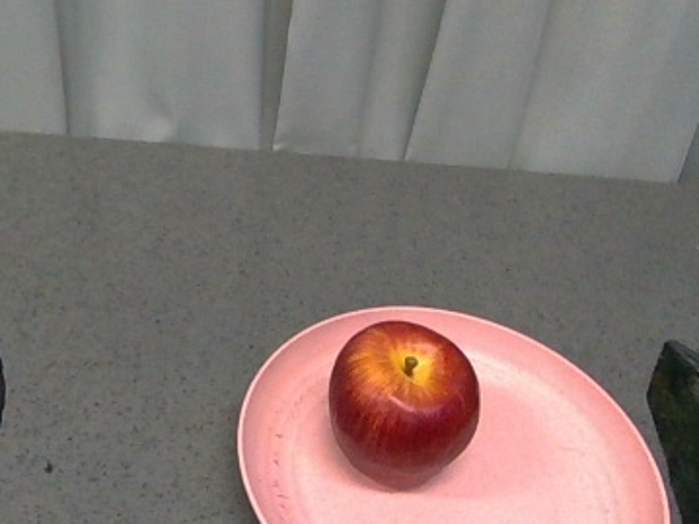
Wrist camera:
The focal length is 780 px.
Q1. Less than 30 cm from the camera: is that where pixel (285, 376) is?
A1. nope

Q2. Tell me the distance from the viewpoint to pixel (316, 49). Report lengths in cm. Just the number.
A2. 67.2

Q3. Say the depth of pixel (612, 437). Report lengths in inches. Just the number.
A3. 18.4

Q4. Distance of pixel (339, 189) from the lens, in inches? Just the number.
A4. 27.2

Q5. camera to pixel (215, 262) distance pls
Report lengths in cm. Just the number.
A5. 58.4

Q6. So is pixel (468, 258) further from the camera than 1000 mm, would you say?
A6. nope

